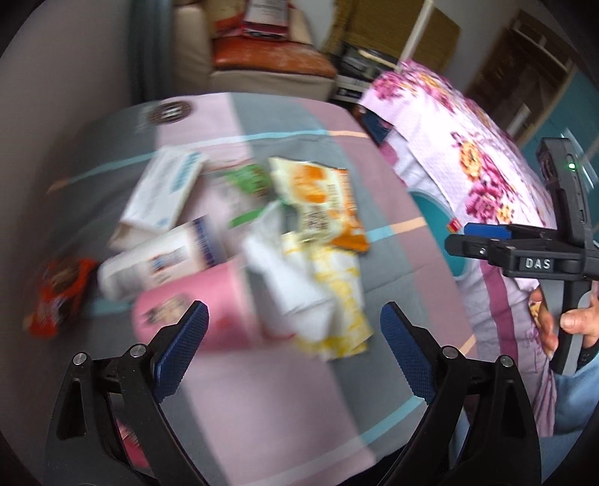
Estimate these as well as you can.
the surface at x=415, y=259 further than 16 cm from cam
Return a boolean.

true

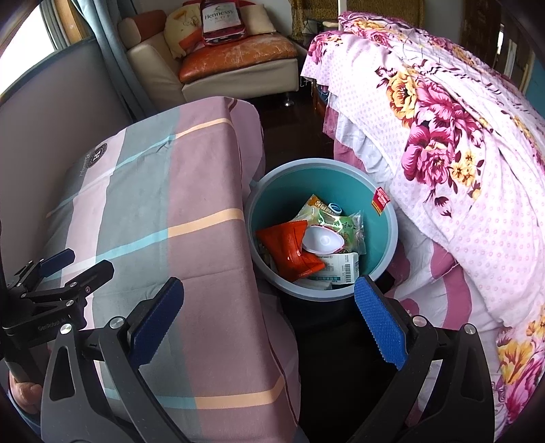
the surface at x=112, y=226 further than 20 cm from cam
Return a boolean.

true

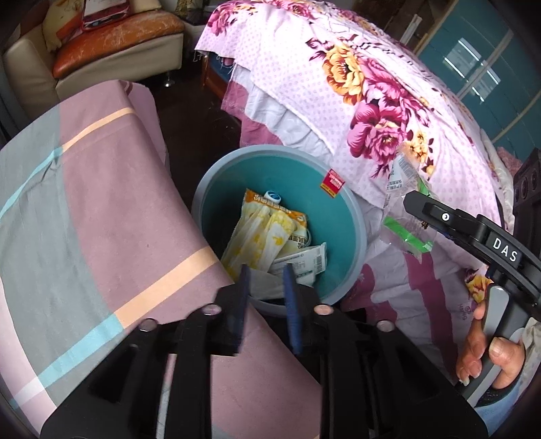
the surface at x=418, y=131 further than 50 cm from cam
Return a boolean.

false

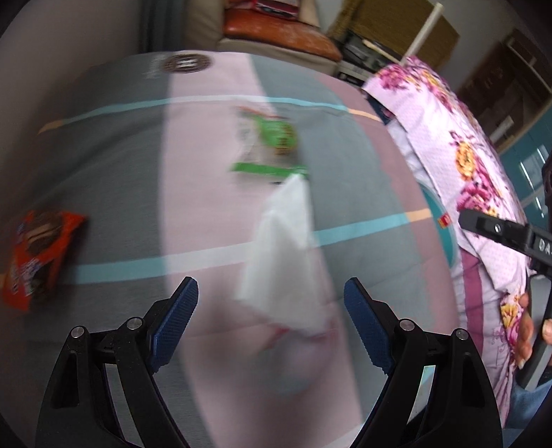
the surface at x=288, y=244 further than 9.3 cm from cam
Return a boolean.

true

